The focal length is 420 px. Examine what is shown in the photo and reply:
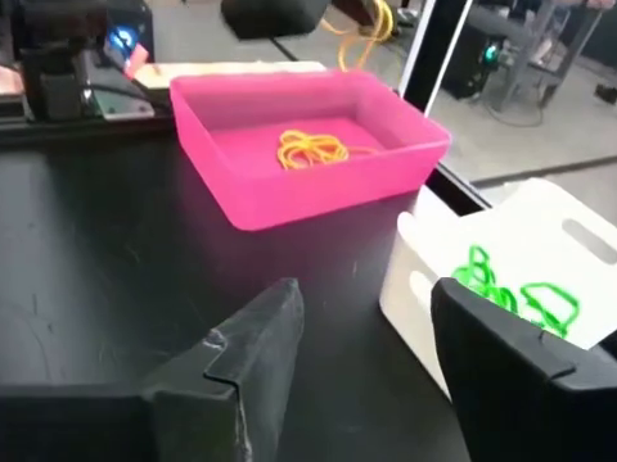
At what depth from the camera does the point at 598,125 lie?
317.4 centimetres

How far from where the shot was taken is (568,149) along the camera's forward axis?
272.3 centimetres

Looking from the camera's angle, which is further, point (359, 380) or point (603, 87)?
point (603, 87)

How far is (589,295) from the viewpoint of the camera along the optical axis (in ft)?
1.165

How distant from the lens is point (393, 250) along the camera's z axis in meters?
0.299

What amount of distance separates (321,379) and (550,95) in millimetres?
3757

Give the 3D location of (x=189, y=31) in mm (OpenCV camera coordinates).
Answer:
(-865, -1463, 3089)

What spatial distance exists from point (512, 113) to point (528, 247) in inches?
121.15

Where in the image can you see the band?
(387, 23)

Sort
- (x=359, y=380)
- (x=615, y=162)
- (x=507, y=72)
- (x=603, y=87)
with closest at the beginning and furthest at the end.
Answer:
1. (x=359, y=380)
2. (x=615, y=162)
3. (x=507, y=72)
4. (x=603, y=87)

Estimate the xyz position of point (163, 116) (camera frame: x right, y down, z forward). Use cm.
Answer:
(-15.7, -12.6, 46.5)

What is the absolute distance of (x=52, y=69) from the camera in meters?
0.397

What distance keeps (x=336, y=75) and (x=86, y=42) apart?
0.274 metres

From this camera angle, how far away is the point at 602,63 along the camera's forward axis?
150.05 inches

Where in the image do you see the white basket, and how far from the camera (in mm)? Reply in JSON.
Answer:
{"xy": [528, 275], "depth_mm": 381}

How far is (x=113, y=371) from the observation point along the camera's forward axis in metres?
0.264

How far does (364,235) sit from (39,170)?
0.305m

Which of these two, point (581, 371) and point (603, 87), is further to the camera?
point (603, 87)

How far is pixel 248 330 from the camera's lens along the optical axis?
0.248 ft
